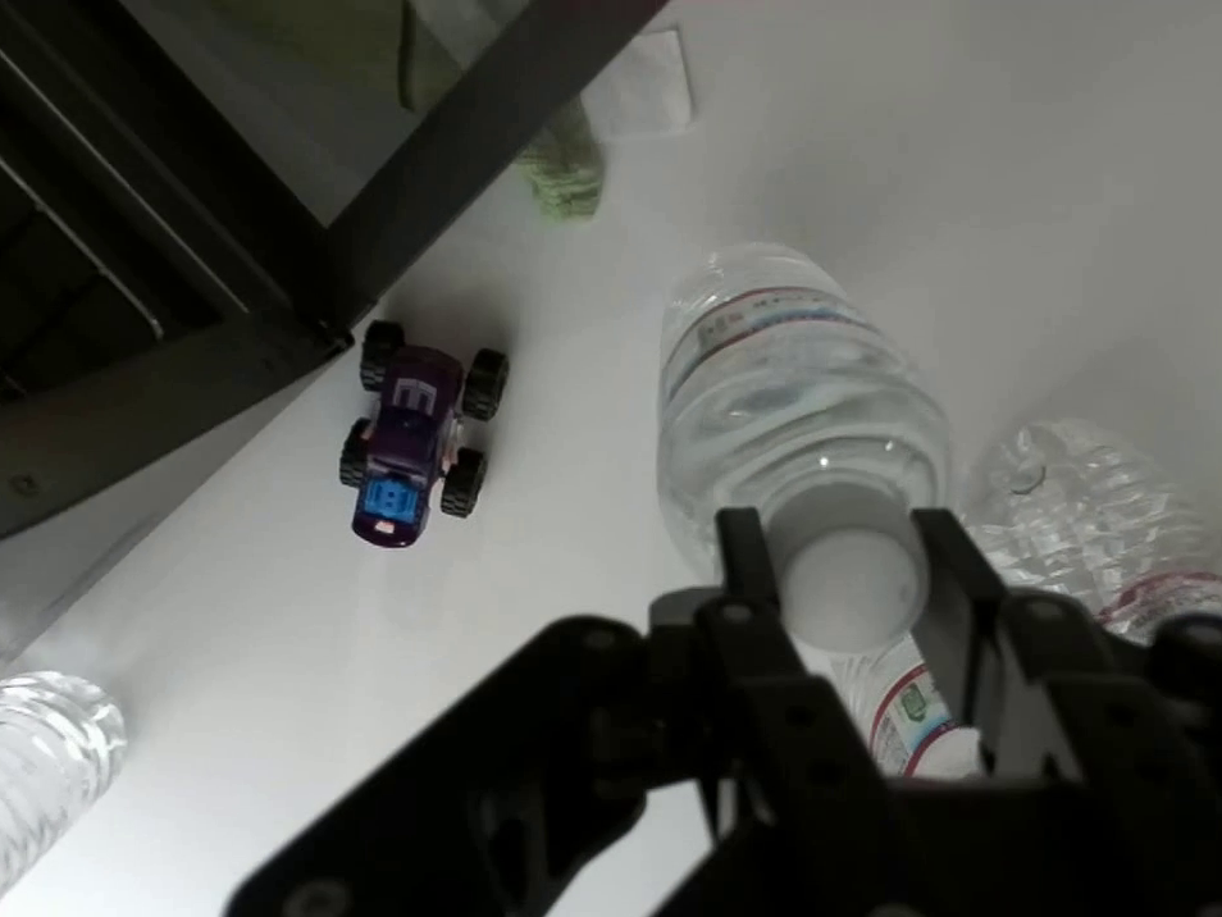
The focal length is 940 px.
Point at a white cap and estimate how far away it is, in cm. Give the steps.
Position in the image: (847, 555)
Edges: (832, 483), (866, 651)
Apparent span = sqrt((866 - 832)**2 + (651 - 483)**2) = 171 px
Real span ~ 2.9 cm
Distance = focal length * real span / apparent span = 940 * 2.9 / 171 = 15.9 cm
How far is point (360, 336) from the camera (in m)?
0.390
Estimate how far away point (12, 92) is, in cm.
30.1
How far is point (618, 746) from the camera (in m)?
0.117
